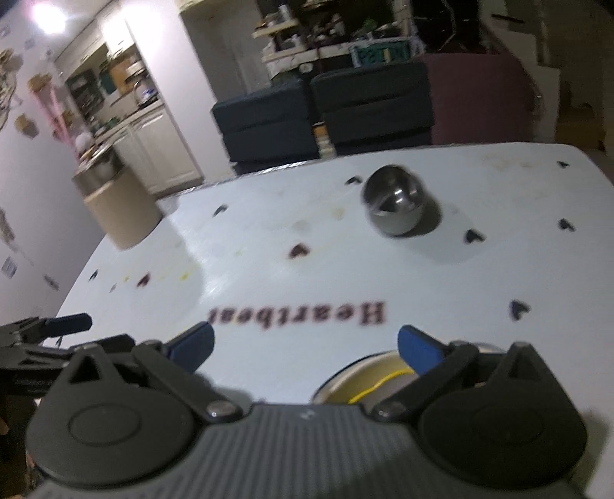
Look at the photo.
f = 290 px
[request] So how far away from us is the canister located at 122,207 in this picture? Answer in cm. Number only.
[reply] 47.3
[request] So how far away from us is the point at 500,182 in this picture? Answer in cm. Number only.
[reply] 35.1
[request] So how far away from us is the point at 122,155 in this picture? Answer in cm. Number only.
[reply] 213.3
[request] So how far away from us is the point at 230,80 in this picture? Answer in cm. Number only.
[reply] 181.5
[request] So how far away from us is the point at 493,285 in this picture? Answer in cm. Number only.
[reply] 25.6
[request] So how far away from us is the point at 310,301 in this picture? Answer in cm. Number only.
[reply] 31.6
